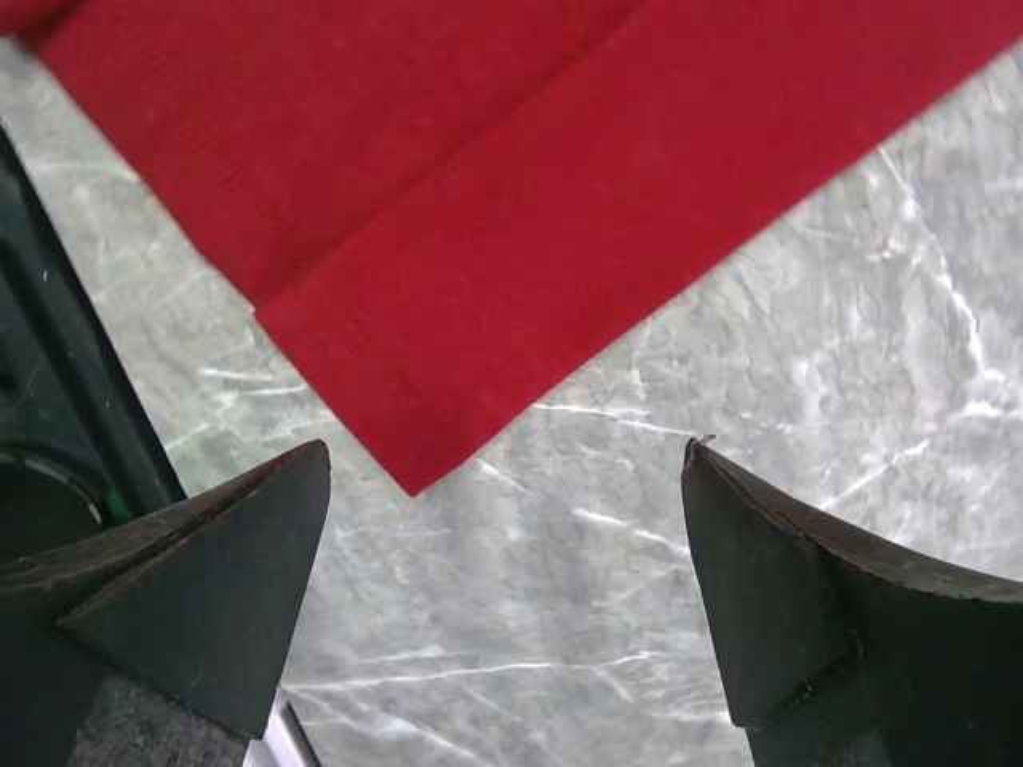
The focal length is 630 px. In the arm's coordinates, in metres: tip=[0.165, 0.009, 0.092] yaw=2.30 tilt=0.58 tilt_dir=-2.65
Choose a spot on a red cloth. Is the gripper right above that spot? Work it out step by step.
Red cloth: pixel (449, 192)
Spot straight below the gripper: (477, 364)
Error right in the picture: about -0.008 m
Error up in the picture: about 0.059 m
Picture right, in the arm's axes = (cos(yaw), sin(yaw)) = (cos(2.30), sin(2.30)) = (-0.666, 0.746)
Picture up, in the arm's axes = (-sin(yaw), cos(yaw)) = (-0.746, -0.666)
Move = error right * picture right + error up * picture up = -0.008 * (-0.666, 0.746) + 0.059 * (-0.746, -0.666) = (-0.039, -0.045) m
Target = tip + move = (0.165, 0.009) + (-0.039, -0.045) = (0.126, -0.036) m
Length of the move = sqrt((-0.039)^2 + (-0.045)^2) = 0.060 m
Lined up (within 0.02 m)? 0.060 >= 0.02, so no
